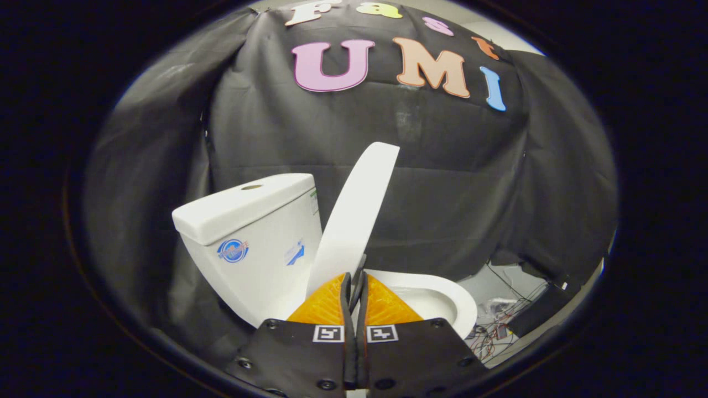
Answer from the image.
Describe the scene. A white toilet with blue stickers on its tank stands in front of black cloth, with its lid raised. Colourful letters reading "Fast UMI" are fixed to the cloth above. A gripper with orange and black fingers reaches in from below, and loose wires lie on the floor at the right.
Work out how far pixel <511, 183> is from the camera's viewpoint. 71.2 centimeters
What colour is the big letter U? Light purple
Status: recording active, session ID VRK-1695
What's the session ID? VRK-1695
how much deeper in the frame is the tank at <249, 237> than pixel <323, 300> 13.0 centimeters
So how much further back is pixel <457, 279> than pixel <455, 98>, then? 29.8 centimeters
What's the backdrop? Black fabric sheets
Which is the closer of the two, pixel <426, 329> or pixel <302, 262>? pixel <426, 329>
